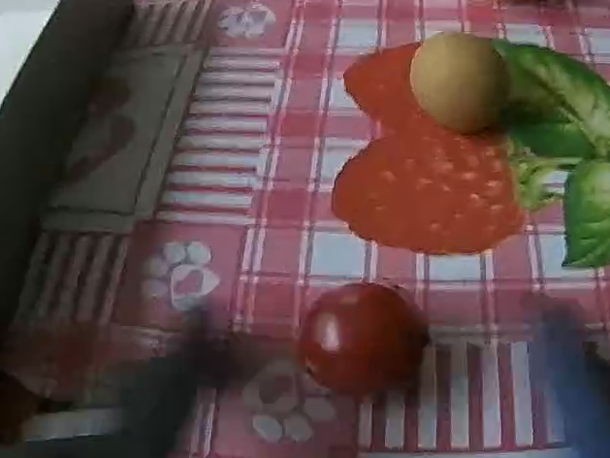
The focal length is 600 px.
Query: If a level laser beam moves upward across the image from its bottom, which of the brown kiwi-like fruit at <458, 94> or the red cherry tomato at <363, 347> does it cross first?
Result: the red cherry tomato
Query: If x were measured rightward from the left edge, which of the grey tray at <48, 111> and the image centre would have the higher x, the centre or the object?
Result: the centre
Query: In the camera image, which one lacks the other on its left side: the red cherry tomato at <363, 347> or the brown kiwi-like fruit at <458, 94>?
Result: the red cherry tomato
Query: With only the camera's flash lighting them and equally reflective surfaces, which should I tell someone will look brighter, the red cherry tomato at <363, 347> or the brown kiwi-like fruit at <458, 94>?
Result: the red cherry tomato
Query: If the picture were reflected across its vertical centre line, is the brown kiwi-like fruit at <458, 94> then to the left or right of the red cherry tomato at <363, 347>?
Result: left
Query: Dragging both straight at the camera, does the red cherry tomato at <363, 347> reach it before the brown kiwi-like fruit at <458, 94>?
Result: yes
